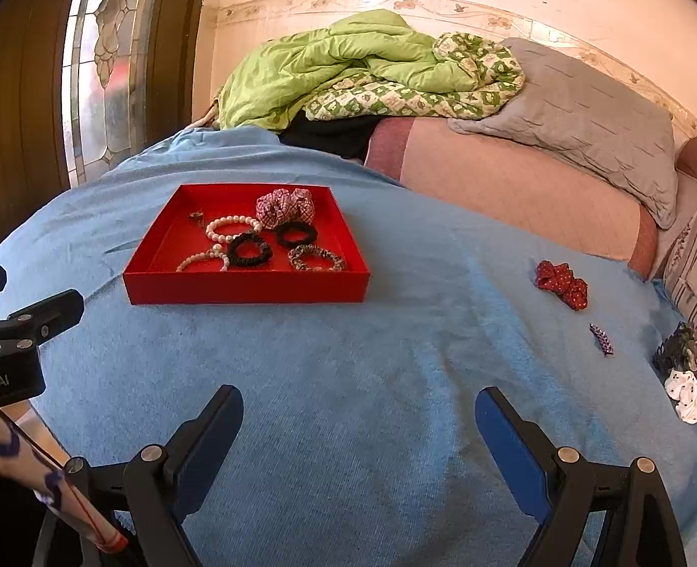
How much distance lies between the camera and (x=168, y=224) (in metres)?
0.36

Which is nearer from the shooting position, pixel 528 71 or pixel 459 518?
pixel 459 518

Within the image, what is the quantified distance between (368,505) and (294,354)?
12.8 cm

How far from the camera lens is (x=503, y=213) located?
24.84 inches

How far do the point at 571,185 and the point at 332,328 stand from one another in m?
0.66

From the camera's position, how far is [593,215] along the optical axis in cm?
55.0

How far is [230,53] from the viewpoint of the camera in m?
0.95

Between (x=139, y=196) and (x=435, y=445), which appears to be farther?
(x=139, y=196)

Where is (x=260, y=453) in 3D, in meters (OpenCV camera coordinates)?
(-0.056, 0.104, 0.166)

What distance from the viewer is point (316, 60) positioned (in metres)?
0.66

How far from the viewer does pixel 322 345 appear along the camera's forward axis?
9.82 inches

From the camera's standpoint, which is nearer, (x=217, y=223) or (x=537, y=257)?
(x=217, y=223)

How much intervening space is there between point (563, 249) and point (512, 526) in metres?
0.59

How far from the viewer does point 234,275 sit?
0.841 feet

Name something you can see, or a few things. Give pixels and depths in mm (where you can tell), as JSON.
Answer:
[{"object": "checked scrunchie", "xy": [284, 207], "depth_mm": 387}, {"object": "white scrunchie", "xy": [688, 398]}, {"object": "dark scrunchie", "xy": [680, 350]}, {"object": "small purple clip", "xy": [600, 340], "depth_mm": 299}, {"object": "grey pillow", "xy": [582, 116], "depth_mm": 504}, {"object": "green quilt", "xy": [345, 65], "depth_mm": 692}]

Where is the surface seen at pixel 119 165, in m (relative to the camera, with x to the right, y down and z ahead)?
(-0.569, -0.301, 0.571)

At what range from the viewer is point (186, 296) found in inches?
10.08

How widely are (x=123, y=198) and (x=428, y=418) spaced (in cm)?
55.9
